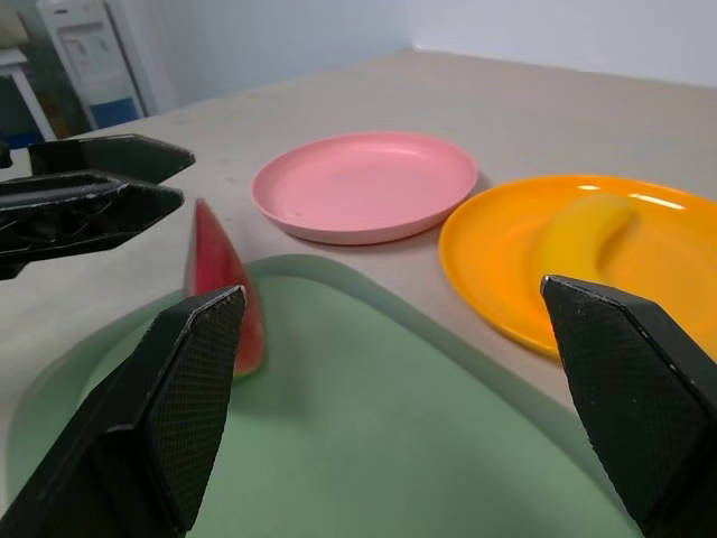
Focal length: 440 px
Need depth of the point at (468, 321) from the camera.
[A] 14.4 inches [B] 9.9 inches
B
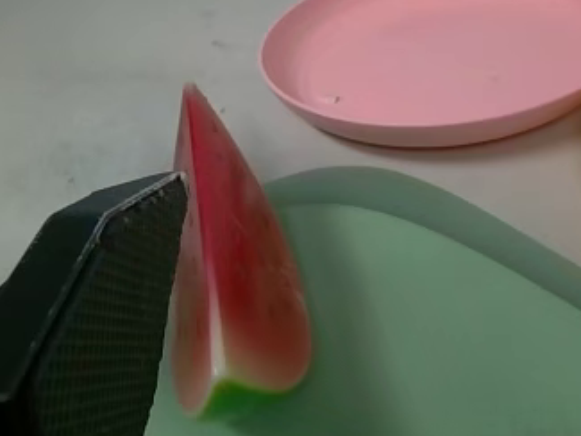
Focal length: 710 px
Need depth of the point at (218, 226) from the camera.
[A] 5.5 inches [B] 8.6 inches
B
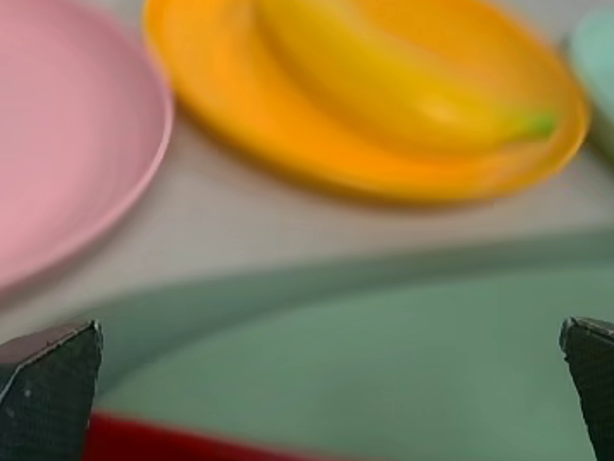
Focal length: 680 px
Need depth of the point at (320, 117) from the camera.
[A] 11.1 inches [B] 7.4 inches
A
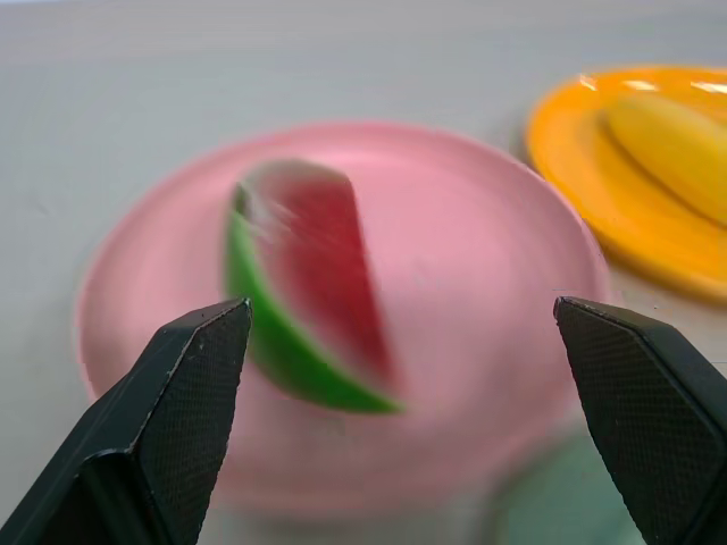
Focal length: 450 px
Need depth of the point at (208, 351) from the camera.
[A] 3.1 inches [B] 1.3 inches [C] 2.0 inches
A
